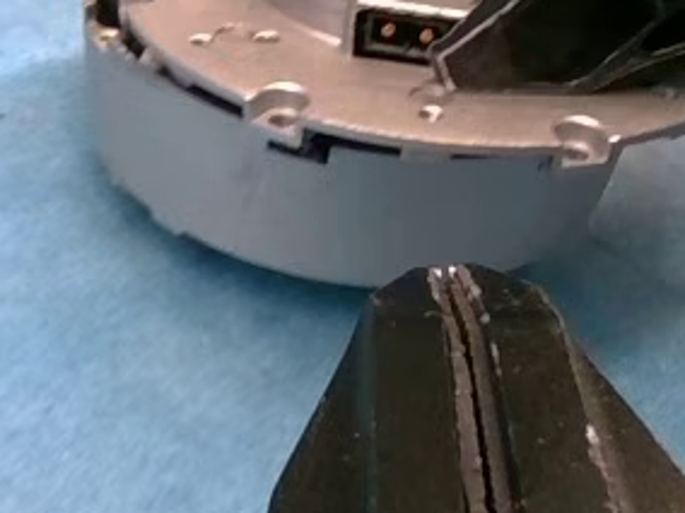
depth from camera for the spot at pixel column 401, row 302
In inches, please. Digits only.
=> 3.3
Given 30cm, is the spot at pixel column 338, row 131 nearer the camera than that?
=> yes
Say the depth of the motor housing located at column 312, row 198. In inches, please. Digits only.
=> 4.7
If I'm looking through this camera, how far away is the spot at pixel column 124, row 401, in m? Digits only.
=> 0.125
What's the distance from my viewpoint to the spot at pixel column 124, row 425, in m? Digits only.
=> 0.122
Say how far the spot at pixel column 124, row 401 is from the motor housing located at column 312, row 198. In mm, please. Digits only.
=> 36
